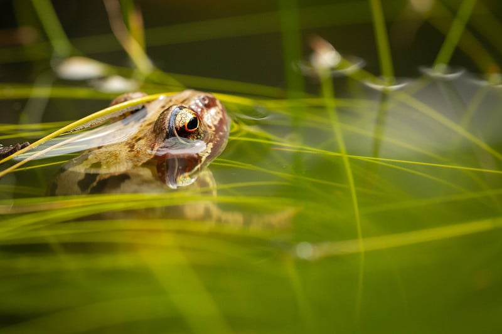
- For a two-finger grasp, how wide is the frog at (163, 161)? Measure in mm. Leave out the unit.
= 28
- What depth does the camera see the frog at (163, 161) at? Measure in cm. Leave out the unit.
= 15.2
